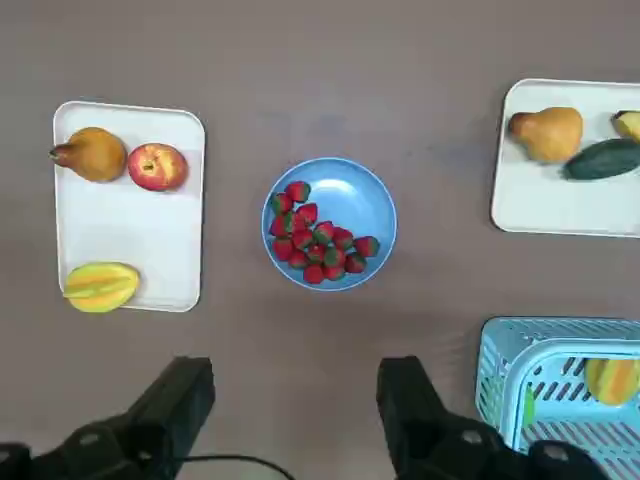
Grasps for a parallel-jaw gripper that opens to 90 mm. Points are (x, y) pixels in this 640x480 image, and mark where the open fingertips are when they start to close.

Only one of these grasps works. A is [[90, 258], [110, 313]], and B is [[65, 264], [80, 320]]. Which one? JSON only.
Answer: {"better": "A", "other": "slips"}

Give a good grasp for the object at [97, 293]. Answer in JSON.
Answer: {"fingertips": [[104, 256], [107, 314]]}

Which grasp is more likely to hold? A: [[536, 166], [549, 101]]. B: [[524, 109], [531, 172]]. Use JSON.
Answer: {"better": "A", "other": "slips"}

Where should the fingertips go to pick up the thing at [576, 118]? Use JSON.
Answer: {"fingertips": [[544, 167], [548, 102]]}

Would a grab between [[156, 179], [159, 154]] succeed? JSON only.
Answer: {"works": false, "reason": "too_narrow"}

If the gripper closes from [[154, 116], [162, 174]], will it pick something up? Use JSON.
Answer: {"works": false, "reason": "finger_hits_object"}

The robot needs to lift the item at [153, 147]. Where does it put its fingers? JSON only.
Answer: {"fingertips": [[158, 137], [161, 197]]}

